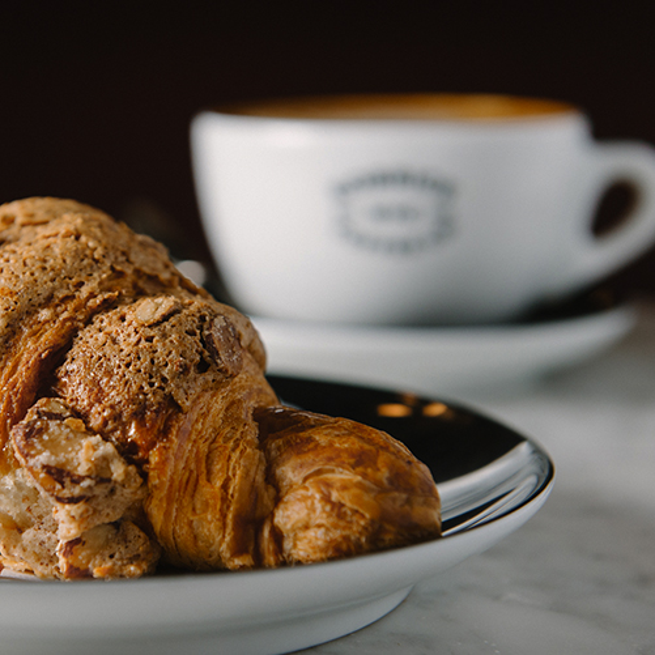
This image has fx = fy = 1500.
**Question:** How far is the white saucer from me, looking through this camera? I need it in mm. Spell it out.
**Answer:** three hundred eighty millimetres

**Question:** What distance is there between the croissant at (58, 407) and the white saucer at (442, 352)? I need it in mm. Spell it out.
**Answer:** one hundred forty-three millimetres

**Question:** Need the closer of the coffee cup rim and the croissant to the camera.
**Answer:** the croissant

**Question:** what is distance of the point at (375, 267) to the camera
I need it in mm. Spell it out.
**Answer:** four hundred eleven millimetres

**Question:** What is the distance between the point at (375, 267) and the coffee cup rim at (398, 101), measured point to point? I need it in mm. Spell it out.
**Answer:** eighty-six millimetres

